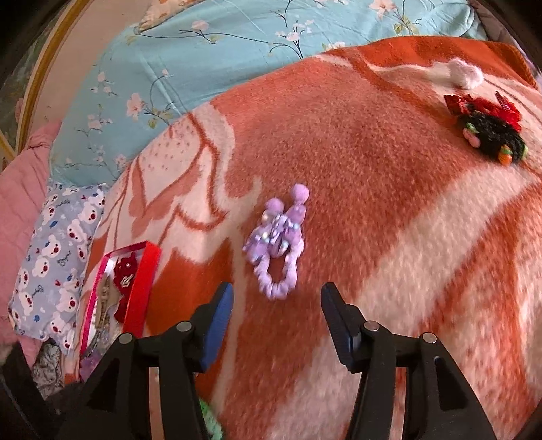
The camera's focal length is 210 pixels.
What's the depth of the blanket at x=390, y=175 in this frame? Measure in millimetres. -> 144 millimetres
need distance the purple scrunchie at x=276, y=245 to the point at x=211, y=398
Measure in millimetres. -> 145 millimetres
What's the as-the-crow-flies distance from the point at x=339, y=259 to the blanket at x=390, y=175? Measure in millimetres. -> 79 millimetres
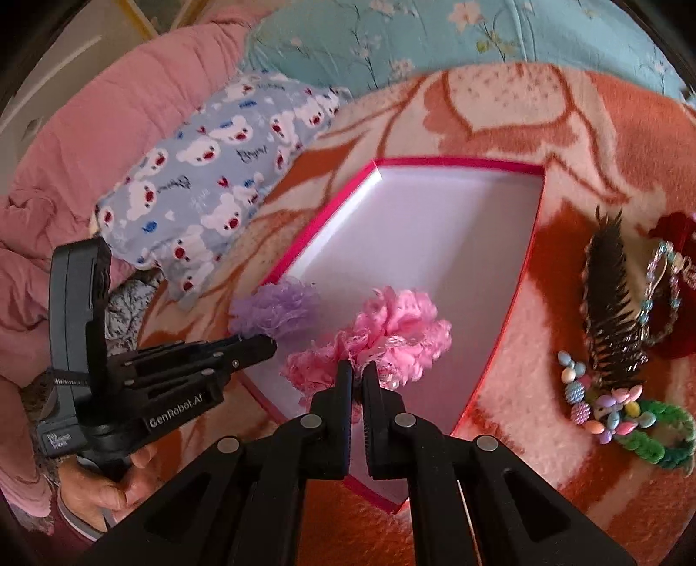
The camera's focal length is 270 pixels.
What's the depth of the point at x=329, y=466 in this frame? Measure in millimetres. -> 65 millimetres
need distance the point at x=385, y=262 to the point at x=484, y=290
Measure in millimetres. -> 93 millimetres
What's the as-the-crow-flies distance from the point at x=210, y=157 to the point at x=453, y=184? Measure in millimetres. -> 375 millimetres
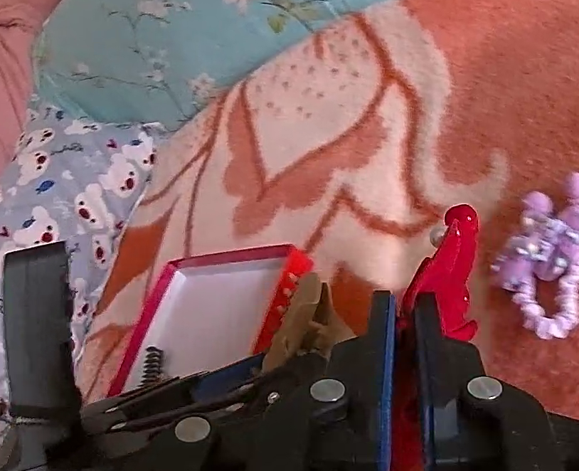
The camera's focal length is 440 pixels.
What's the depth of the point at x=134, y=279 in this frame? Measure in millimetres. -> 602 millimetres
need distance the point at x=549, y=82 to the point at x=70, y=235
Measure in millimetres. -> 643 millimetres
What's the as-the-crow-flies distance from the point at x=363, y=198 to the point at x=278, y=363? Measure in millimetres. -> 193 millimetres
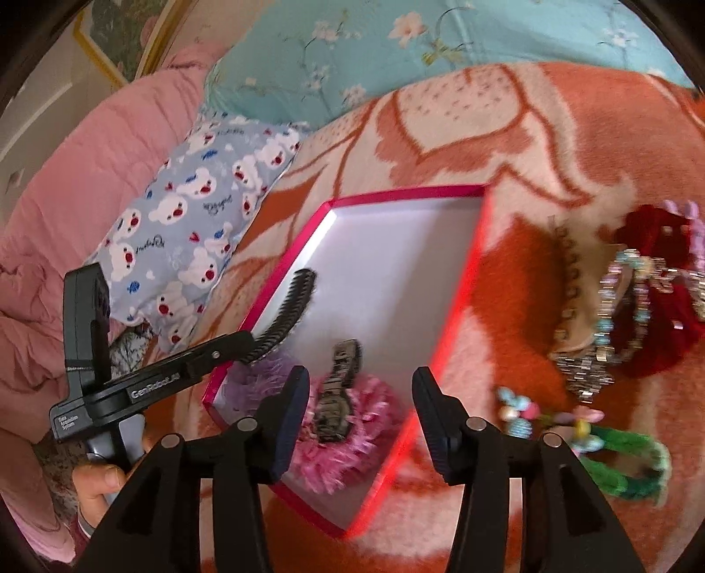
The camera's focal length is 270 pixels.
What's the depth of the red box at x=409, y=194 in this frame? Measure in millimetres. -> 261 millimetres
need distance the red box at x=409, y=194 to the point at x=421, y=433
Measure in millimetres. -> 221 millimetres
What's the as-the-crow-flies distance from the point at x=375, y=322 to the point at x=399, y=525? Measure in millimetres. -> 156 millimetres
